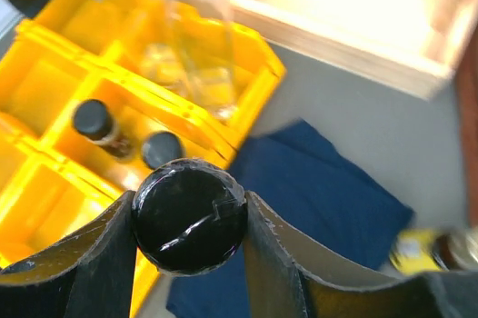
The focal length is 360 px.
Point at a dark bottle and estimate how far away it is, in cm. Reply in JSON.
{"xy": [94, 123], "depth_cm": 36.3}
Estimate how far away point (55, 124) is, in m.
0.41
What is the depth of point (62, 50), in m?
0.43
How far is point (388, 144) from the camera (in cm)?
42.1
